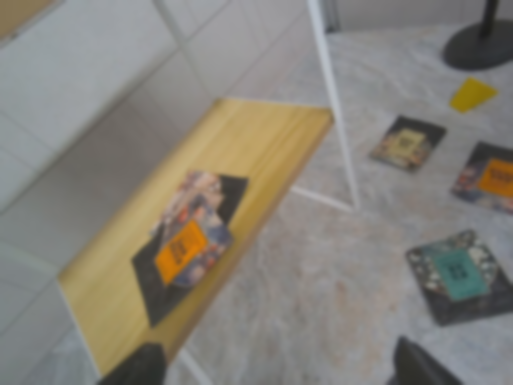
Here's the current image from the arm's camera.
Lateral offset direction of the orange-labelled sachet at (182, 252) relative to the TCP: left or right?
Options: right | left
left
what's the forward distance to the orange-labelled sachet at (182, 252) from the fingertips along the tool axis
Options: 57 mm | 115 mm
115 mm
